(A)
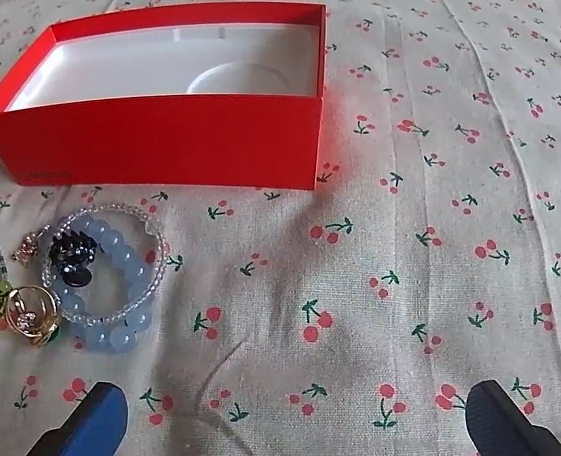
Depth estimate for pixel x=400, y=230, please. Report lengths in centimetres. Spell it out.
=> Eighteen centimetres.
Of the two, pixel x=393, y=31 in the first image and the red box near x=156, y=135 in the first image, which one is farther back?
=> Pixel x=393, y=31 in the first image.
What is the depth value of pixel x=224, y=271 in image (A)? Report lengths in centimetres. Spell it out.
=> Eighteen centimetres.
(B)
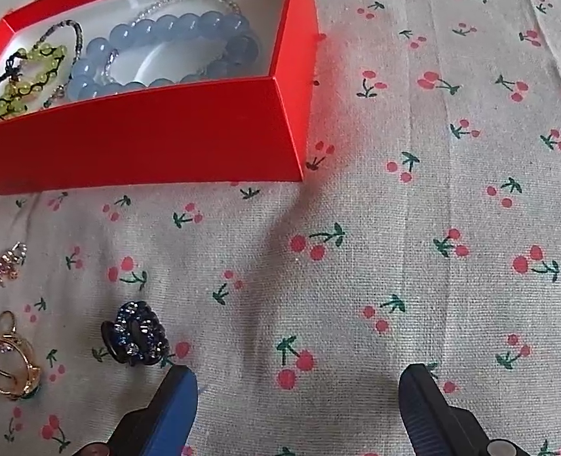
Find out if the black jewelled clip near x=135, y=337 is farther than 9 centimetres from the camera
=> Yes.
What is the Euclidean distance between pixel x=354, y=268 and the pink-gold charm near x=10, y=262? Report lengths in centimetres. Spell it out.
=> Sixteen centimetres.
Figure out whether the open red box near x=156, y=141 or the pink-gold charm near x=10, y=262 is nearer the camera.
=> The open red box.
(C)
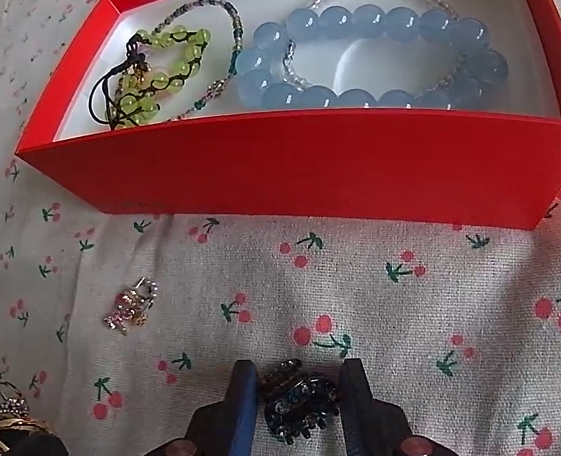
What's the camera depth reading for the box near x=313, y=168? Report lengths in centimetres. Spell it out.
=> Eleven centimetres.
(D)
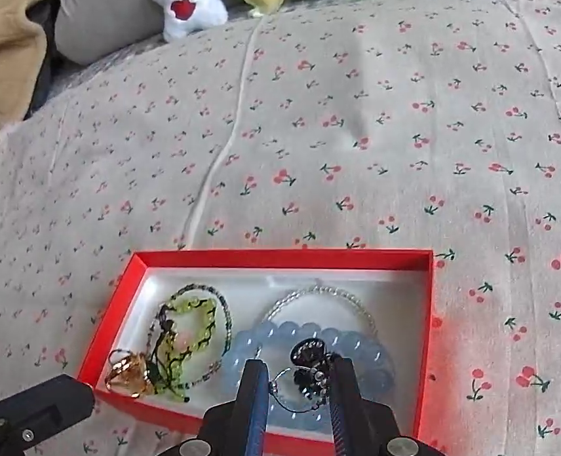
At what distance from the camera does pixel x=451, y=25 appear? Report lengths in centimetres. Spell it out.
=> Thirty-four centimetres.
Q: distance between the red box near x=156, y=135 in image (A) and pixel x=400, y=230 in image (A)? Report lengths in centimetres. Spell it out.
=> Twelve centimetres.
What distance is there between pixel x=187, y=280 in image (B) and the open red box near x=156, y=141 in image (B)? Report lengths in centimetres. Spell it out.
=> Five centimetres.
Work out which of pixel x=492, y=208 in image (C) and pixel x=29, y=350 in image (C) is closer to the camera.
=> Pixel x=492, y=208 in image (C).
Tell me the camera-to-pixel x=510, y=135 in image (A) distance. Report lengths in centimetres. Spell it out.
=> Twenty-one centimetres.
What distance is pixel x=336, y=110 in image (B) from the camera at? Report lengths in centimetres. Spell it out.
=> Sixteen centimetres.
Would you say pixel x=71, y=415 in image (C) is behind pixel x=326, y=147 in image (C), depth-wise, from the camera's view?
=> Yes.
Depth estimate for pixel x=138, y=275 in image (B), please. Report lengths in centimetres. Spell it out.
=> Fifteen centimetres.
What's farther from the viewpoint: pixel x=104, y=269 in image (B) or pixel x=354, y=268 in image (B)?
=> Pixel x=104, y=269 in image (B).
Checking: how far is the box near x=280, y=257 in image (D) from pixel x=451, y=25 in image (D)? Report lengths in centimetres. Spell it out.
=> Thirty-one centimetres.
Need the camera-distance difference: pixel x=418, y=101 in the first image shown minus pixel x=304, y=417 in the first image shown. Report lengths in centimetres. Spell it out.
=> Ten centimetres.
